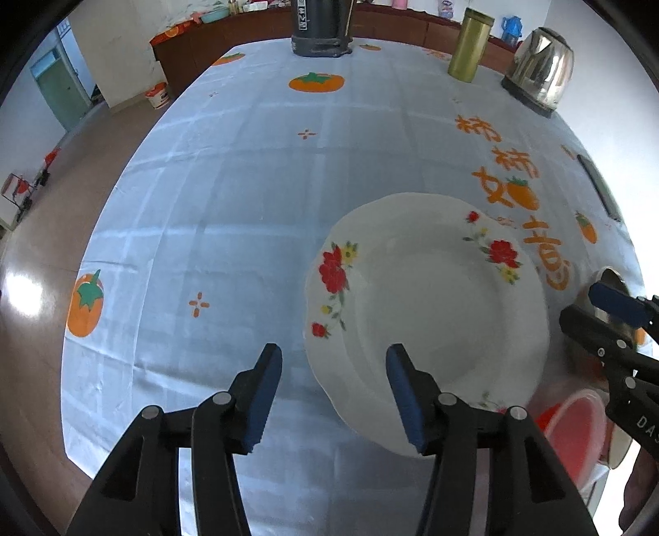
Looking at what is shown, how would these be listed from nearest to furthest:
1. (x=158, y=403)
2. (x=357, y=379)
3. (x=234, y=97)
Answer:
(x=357, y=379) → (x=158, y=403) → (x=234, y=97)

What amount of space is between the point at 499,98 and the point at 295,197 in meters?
0.510

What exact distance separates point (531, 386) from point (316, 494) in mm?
172

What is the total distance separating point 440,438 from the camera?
6.2 cm

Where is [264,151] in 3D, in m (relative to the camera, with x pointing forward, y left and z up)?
(0.249, 0.076, 0.148)

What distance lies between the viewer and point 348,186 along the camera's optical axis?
22.9 centimetres

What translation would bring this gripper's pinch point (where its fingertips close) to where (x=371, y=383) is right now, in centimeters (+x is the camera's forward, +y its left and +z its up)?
(1.5, -2.4, -2.6)

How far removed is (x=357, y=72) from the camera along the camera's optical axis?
32.9 centimetres

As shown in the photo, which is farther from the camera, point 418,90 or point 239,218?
point 418,90

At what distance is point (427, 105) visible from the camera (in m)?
0.290

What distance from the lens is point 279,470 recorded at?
14.7 cm

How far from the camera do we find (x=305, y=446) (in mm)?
154

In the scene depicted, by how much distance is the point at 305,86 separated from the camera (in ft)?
1.003

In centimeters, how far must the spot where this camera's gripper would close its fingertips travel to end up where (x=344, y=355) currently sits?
1.6

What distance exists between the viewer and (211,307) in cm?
18.8

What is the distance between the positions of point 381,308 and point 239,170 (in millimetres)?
203

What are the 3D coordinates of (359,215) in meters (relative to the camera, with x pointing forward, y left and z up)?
(0.166, -0.018, 0.047)

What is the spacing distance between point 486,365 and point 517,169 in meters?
0.275

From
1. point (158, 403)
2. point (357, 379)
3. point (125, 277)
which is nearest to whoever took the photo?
point (357, 379)

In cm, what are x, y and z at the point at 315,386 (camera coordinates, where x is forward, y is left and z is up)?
(16.9, 1.2, -7.2)

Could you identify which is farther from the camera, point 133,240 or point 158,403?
point 133,240

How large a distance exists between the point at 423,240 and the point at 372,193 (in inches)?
3.05

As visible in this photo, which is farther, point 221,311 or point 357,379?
point 221,311

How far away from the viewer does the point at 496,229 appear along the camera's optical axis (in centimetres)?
16.4

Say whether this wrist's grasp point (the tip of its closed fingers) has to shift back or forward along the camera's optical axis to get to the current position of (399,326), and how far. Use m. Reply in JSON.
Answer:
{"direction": "forward", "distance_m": 0.037}

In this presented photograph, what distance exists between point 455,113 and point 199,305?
1.377 ft

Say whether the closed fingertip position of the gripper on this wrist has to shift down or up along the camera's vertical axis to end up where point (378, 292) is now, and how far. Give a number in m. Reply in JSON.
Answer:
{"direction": "up", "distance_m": 0.029}
